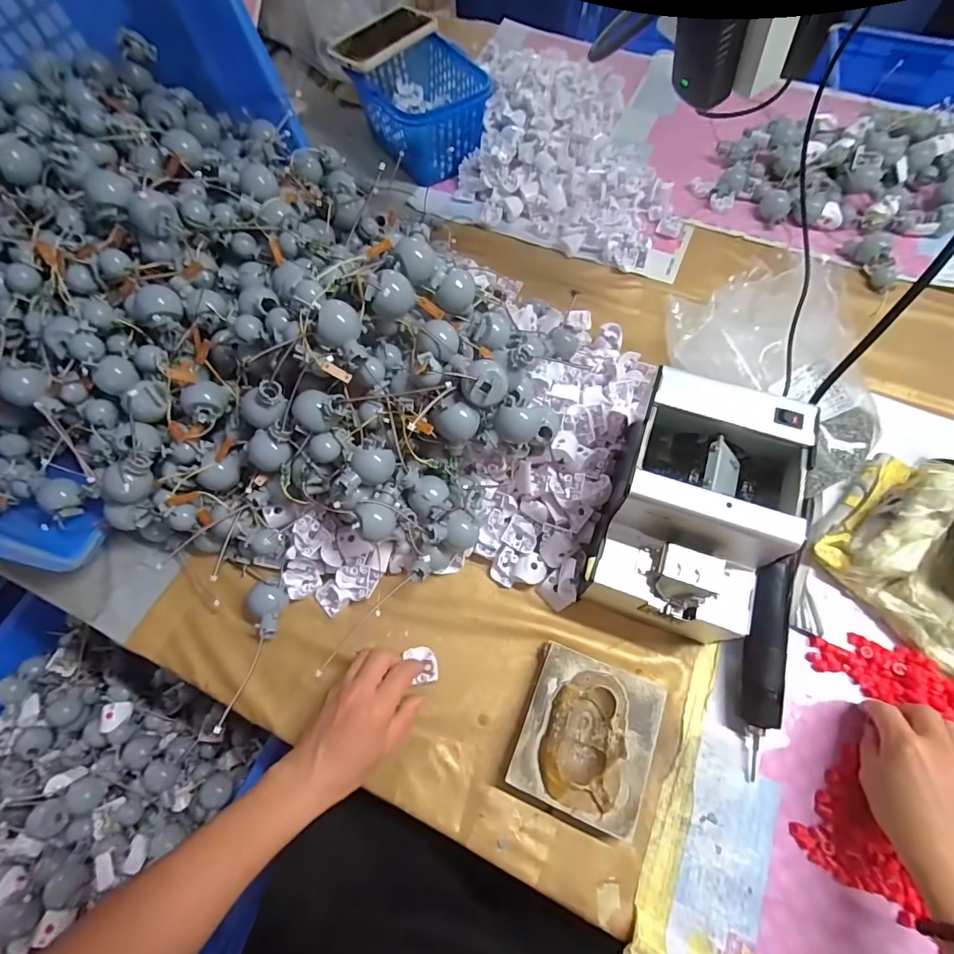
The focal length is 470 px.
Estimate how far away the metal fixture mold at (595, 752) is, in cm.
38.6
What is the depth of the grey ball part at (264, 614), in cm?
43.5
